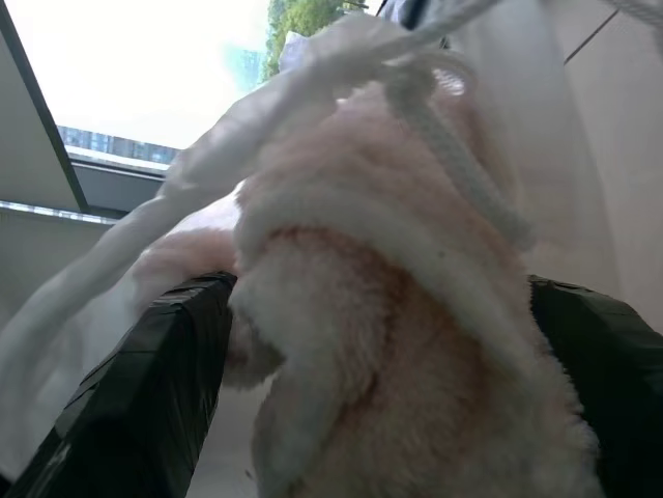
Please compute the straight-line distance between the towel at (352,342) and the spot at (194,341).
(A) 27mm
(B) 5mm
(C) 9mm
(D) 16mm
(A) 27mm
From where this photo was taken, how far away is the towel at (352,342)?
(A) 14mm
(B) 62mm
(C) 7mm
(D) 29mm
(B) 62mm
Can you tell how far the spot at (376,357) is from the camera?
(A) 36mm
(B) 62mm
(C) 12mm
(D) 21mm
(B) 62mm
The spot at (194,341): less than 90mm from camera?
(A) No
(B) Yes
(B) Yes
